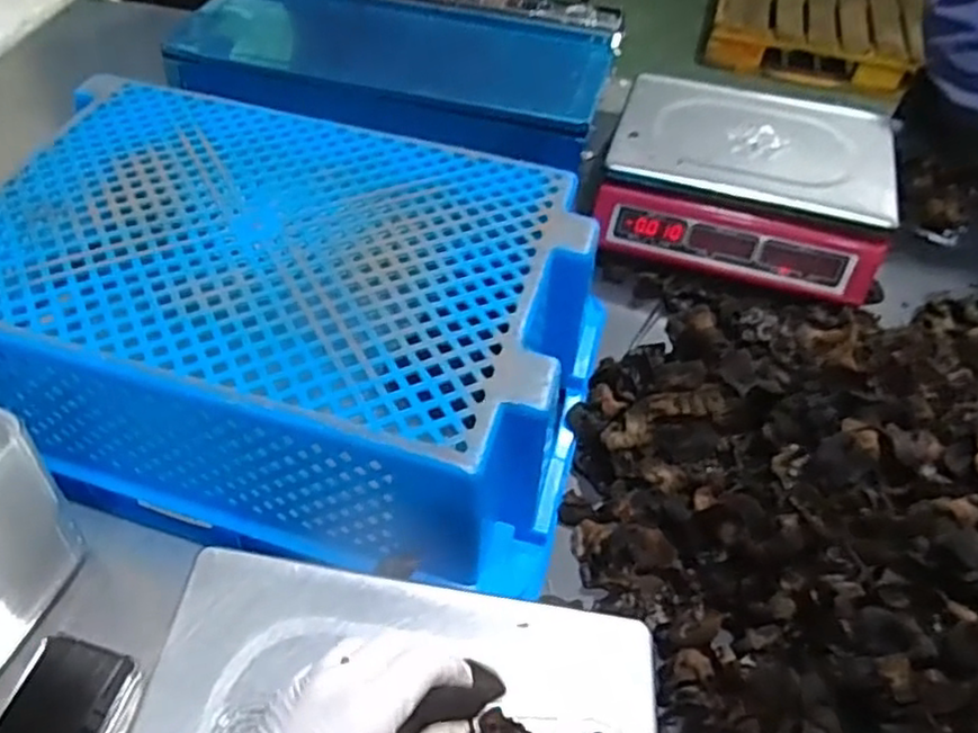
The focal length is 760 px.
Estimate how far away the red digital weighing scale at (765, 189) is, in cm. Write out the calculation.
Opposite edges: (603, 158), (898, 220)
Real size ≈ 34.7 cm
Apparent size = √((898 - 603)² + (220 - 158)²) = 301 px
Distance from the camera = focal length × real size / apparent size = 760 × 34.7 / 301 = 87.6 cm
